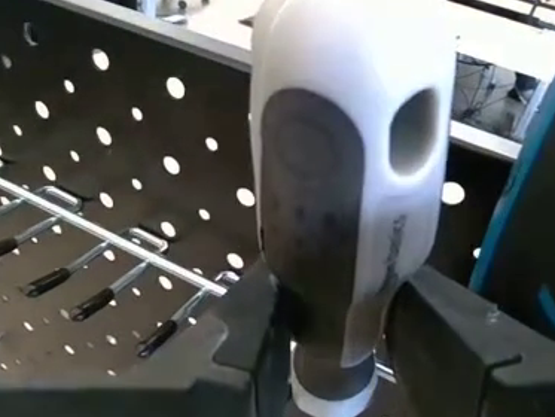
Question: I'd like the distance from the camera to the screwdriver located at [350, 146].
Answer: ~6.4 cm

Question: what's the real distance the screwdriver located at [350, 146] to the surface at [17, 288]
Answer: ~19.9 cm

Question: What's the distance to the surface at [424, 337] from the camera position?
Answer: ~8.0 cm

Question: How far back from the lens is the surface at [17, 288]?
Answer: ~21.4 cm

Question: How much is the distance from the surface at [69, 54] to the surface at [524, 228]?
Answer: ~12.4 cm

